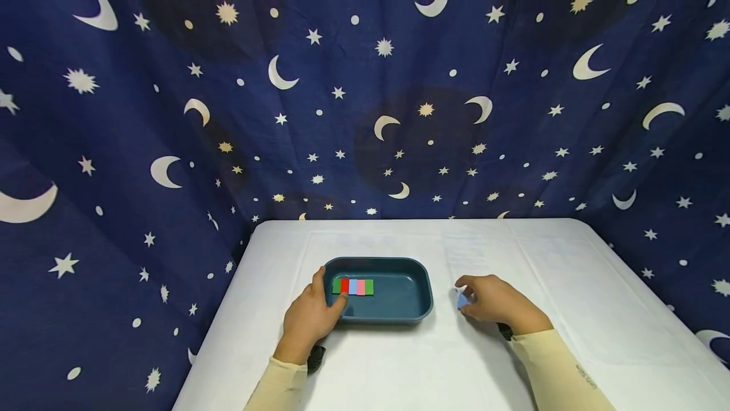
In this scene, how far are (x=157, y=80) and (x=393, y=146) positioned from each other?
19.31 inches

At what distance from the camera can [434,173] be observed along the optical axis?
71.8 cm

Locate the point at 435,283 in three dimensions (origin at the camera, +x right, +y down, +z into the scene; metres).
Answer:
(0.197, 0.211, 0.646)

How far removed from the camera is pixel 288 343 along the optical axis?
0.462m

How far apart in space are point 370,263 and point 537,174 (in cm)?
51.1

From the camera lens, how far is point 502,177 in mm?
706

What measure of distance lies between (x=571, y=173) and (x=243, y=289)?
2.957 ft

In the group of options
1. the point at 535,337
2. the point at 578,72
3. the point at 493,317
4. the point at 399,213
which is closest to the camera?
the point at 535,337

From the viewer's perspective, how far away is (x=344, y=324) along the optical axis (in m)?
0.582

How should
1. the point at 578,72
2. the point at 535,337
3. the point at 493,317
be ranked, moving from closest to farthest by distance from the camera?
the point at 535,337 < the point at 493,317 < the point at 578,72

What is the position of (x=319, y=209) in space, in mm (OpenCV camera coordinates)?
(-107, 17, 823)

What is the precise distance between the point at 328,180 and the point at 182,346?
50.9cm

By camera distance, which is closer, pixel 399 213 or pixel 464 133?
pixel 464 133

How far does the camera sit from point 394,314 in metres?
0.582

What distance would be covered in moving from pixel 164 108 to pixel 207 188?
20.8 cm

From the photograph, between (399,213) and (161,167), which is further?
(399,213)

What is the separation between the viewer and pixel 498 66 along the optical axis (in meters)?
0.500

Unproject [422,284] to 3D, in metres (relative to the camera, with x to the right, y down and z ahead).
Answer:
(0.157, 0.204, 0.617)

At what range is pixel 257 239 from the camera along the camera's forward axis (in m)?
0.802

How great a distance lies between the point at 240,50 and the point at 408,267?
24.23 inches

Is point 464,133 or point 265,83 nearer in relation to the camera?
point 265,83

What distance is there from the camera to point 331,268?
2.154 feet

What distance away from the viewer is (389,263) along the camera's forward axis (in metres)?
0.645
